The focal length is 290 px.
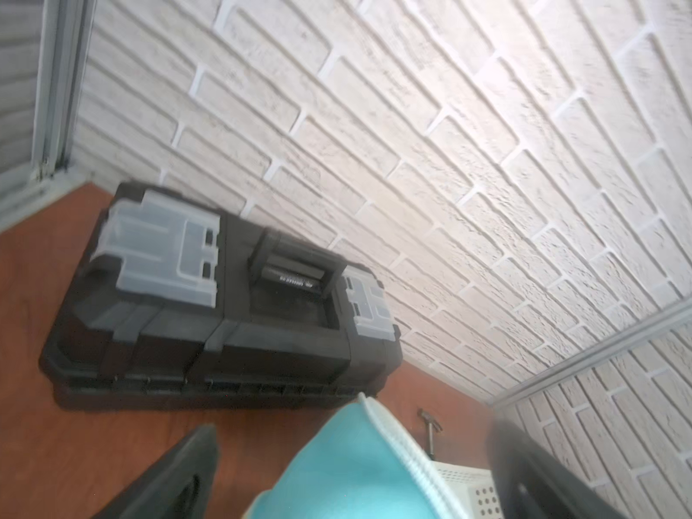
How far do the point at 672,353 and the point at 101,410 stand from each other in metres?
1.07

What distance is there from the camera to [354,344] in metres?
0.40

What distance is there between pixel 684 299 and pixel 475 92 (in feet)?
2.31

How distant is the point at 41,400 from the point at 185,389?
0.14 m

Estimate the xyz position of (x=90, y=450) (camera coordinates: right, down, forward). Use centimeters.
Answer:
(-26.9, 18.8, 31.0)

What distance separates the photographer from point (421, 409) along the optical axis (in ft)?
2.22

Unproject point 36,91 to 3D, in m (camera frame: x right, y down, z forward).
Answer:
(-0.393, -0.200, 0.390)

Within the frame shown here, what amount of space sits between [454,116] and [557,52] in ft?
0.49

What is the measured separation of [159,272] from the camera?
288mm

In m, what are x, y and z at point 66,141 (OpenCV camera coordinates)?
(-0.427, -0.169, 0.465)

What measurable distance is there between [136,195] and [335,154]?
0.929 feet

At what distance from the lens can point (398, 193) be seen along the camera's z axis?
0.53 m

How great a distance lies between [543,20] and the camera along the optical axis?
1.248ft

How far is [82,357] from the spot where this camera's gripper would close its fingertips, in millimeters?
294

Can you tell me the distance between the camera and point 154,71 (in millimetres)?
432

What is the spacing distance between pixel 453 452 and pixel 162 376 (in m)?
0.63

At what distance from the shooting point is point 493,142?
0.48m

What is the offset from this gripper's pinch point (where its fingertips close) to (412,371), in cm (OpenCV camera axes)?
(17.2, 22.3, 65.6)

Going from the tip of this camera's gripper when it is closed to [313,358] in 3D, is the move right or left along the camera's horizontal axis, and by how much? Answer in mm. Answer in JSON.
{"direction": "left", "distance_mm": 43}

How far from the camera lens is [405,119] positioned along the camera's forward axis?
45.5cm

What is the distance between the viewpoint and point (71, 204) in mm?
479

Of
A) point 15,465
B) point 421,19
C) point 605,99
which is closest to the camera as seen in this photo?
point 15,465

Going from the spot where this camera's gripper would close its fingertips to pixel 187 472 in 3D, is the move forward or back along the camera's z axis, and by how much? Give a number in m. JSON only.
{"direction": "back", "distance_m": 0.017}

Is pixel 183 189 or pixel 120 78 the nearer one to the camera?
pixel 120 78

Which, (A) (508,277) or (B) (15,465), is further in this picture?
(A) (508,277)

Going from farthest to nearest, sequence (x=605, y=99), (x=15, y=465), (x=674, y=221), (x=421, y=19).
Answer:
(x=674, y=221) > (x=605, y=99) > (x=421, y=19) > (x=15, y=465)
